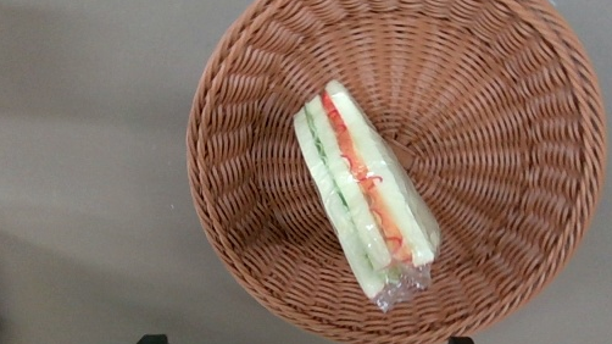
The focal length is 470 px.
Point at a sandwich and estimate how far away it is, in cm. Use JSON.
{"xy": [362, 186], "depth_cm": 30.0}
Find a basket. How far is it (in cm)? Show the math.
Position in the image: (513, 112)
Opposite edges: (188, 146), (605, 146)
Size in pixels = 605 - 188 = 417 px
Physical size ≈ 28.8 cm
Depth = focal length × physical size / size in pixels = 470 × 28.8 / 417 = 32.5 cm
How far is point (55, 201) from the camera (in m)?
0.411
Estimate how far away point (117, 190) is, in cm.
40.5
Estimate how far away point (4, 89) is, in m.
0.382
